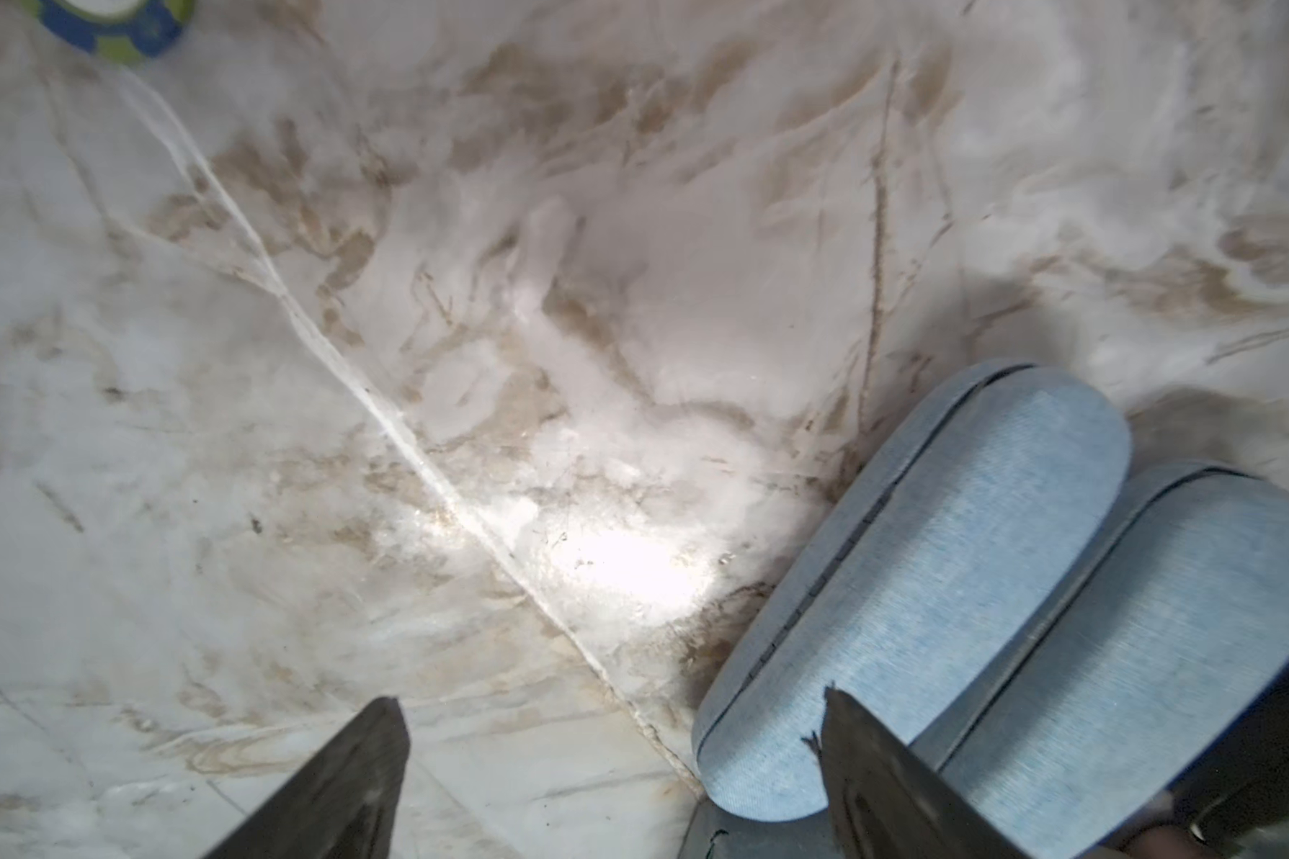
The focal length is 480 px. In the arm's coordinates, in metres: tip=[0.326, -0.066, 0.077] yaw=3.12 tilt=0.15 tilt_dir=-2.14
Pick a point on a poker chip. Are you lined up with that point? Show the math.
Poker chip: pixel (123, 29)
Where the gripper would land: (596, 535)
Error right in the picture ≈ -0.103 m
Error up in the picture ≈ 0.124 m
Picture right, in the arm's axes = (cos(yaw), sin(yaw)) = (cos(3.12), sin(3.12)) = (-1.000, 0.022)
Picture up, in the arm's axes = (-sin(yaw), cos(yaw)) = (-0.022, -1.000)
Move = error right × picture right + error up × picture up = -0.103 × (-1.000, 0.022) + 0.124 × (-0.022, -1.000) = (0.100, -0.126) m
Goal = tip + move = (0.326, -0.066) + (0.100, -0.126) = (0.426, -0.192) m
Length of the move = √(0.100² + (-0.126)²) = 0.161 m
Lined up (within 0.02 m)? 0.161 ≥ 0.02, so no
